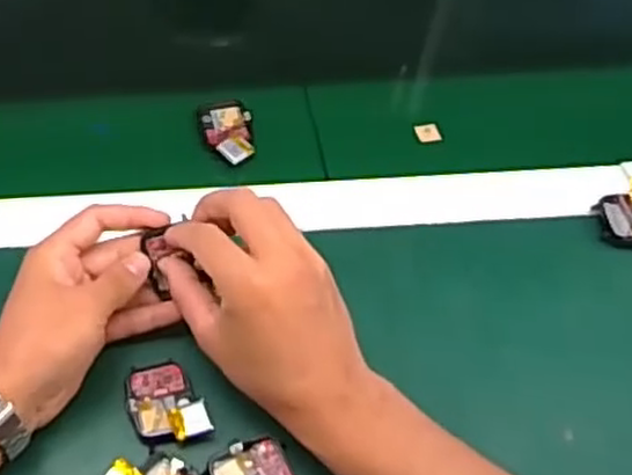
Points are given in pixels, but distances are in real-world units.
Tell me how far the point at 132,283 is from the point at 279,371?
0.104m

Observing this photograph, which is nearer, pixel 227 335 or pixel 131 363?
pixel 227 335

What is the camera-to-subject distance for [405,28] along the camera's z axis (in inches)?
48.62

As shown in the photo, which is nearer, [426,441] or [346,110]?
[426,441]

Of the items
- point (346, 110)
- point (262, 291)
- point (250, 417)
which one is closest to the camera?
point (262, 291)

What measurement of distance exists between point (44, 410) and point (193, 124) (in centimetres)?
25.0

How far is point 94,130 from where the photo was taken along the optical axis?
594 millimetres

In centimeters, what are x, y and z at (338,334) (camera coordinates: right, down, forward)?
(0.9, 4.9, 43.4)

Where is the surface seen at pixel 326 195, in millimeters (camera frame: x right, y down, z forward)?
(5, -30, 573)

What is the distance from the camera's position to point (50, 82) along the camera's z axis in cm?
124.2

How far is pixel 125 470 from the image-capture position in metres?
0.435

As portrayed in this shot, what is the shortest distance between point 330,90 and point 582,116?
0.574ft

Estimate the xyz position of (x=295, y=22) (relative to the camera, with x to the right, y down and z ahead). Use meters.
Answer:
(-0.034, -0.328, 1.236)

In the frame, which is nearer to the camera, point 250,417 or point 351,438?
point 351,438

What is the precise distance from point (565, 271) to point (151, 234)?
257 millimetres

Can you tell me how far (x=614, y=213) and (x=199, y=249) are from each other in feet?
0.949

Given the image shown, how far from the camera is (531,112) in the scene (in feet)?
2.023

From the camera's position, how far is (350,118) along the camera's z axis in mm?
623

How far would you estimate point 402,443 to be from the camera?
422 millimetres

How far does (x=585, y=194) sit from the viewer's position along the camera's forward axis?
1.925ft

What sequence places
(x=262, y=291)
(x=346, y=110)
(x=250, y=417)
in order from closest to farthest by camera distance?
(x=262, y=291)
(x=250, y=417)
(x=346, y=110)

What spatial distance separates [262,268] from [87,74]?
931mm

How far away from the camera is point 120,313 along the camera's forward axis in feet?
1.563
